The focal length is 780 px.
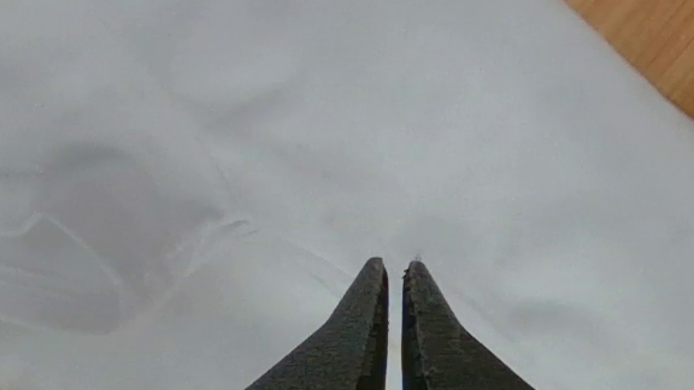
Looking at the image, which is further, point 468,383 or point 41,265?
point 41,265

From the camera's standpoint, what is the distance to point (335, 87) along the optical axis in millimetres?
251

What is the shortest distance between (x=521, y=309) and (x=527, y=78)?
0.263 feet

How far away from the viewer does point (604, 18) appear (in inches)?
10.02

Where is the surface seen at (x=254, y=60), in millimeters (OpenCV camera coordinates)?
(-28, -42, 247)

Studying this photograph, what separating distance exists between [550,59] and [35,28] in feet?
0.53

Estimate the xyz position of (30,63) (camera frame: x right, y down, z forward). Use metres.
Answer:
(-0.095, -0.040, 0.242)

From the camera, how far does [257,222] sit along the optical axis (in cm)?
25.7

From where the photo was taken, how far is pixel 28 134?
0.806 feet

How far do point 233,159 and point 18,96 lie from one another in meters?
0.07

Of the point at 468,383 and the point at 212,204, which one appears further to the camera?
the point at 212,204

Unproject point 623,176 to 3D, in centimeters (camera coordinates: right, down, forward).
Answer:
(9.6, -0.7, 26.5)

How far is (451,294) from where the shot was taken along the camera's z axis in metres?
0.27

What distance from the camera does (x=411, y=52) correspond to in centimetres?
25.1

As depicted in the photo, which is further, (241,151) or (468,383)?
(241,151)

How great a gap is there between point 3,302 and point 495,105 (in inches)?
6.71

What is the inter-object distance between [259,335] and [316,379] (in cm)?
18.0

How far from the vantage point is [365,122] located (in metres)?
0.25

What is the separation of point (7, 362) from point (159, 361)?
0.05m

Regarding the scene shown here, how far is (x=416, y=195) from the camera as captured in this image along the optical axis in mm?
260

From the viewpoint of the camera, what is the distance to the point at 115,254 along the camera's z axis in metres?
0.26
